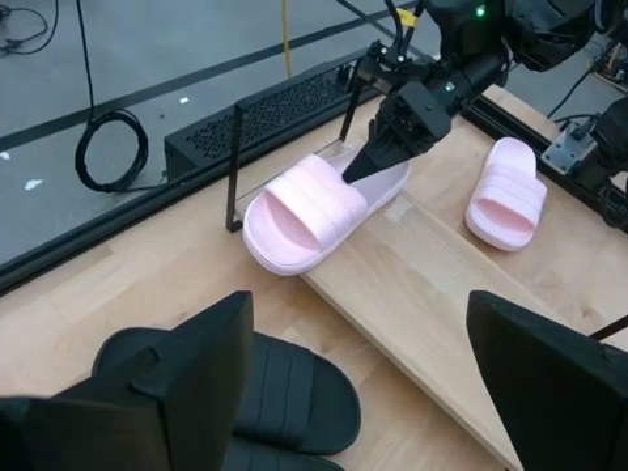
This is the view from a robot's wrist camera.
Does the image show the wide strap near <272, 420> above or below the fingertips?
In the image, the wide strap near <272, 420> is below the fingertips.
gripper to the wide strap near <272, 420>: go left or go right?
With the gripper as reference, the wide strap near <272, 420> sits to the left.
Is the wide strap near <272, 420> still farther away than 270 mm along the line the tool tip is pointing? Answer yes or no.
No
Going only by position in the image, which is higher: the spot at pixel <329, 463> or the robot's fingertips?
In the image, the robot's fingertips appear higher than the spot at pixel <329, 463>.
